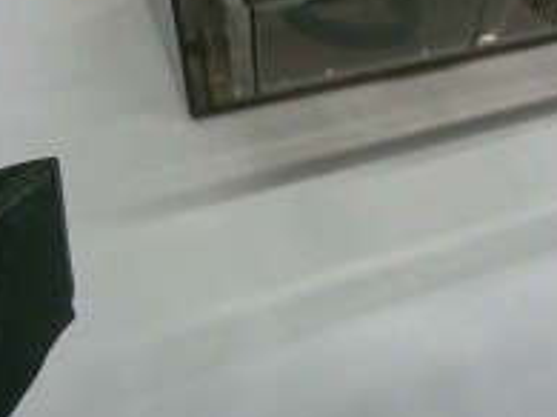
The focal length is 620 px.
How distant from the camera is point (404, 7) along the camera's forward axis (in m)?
0.172

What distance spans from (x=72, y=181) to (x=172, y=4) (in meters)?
0.082

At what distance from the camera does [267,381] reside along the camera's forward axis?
0.637ft

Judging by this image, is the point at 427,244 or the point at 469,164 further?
the point at 469,164

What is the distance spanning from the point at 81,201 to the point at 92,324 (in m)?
0.059

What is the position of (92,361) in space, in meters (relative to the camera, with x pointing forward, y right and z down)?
(0.201, -0.058, 0.047)

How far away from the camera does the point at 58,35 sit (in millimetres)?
332

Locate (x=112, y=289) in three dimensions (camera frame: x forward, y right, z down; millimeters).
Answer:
(220, -57, 28)

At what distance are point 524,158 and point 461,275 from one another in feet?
0.234

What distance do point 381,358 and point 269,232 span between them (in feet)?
0.208

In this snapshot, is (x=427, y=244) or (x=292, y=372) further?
(x=427, y=244)

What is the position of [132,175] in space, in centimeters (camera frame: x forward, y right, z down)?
(25.8, -5.9, -1.4)

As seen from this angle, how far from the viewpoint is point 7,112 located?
11.39 inches

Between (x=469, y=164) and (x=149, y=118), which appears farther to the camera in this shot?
(x=149, y=118)

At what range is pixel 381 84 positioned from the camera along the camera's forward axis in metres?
0.294

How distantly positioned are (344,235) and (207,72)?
0.093 meters

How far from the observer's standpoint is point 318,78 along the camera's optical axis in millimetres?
183

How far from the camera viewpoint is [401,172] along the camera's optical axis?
25.3cm

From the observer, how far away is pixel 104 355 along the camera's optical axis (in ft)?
0.666

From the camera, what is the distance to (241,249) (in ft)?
0.753

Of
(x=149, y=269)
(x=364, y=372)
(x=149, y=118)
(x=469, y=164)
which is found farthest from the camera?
(x=149, y=118)

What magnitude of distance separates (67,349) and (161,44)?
178 mm

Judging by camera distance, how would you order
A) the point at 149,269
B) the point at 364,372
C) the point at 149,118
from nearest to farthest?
1. the point at 364,372
2. the point at 149,269
3. the point at 149,118
